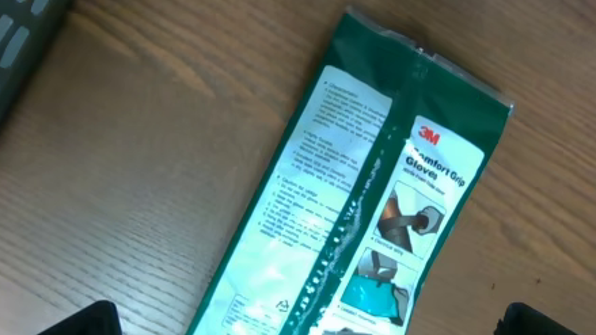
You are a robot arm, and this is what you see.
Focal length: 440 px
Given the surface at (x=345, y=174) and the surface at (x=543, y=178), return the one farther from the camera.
surface at (x=543, y=178)
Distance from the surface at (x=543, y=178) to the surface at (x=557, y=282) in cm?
8.5
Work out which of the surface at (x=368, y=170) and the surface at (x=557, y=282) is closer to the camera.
surface at (x=368, y=170)
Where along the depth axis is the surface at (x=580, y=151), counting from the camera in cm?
35.0
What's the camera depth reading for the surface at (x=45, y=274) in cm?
30.7
